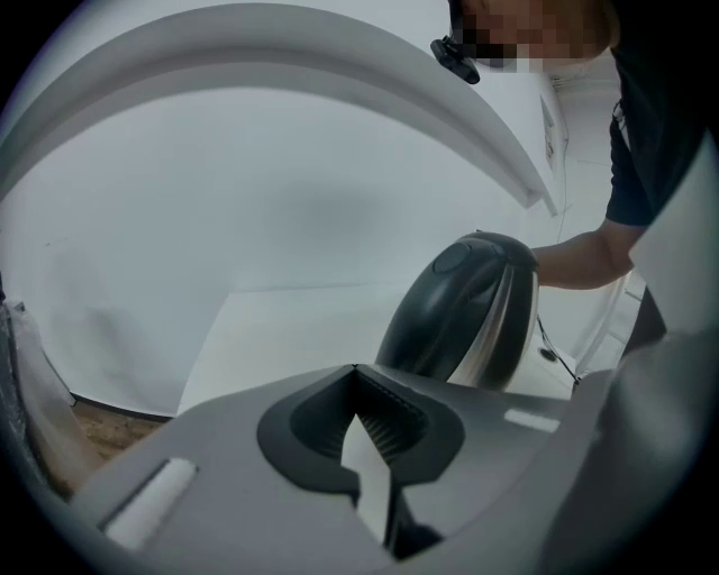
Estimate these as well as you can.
Need the farther of the kettle at x=471, y=309 and pixel x=334, y=417 from the camera. the kettle at x=471, y=309
Depth-wise, which is further back, pixel x=490, y=266 or pixel x=225, y=348? pixel x=225, y=348
Can you measure pixel x=312, y=262 to the kettle at x=471, y=309? Measure in cm. 43 cm
nearer the camera? pixel x=256, y=206 or pixel x=240, y=370 pixel x=240, y=370
Which one's further back, pixel x=255, y=346 or pixel x=312, y=262? pixel x=312, y=262
Report the point-to-point distance between pixel x=255, y=346 and pixel x=240, y=370. Measure in cm. 5 cm
What's the as-the-crow-flies distance from pixel x=256, y=206 to pixel x=334, y=417? Measure in cm. 45 cm
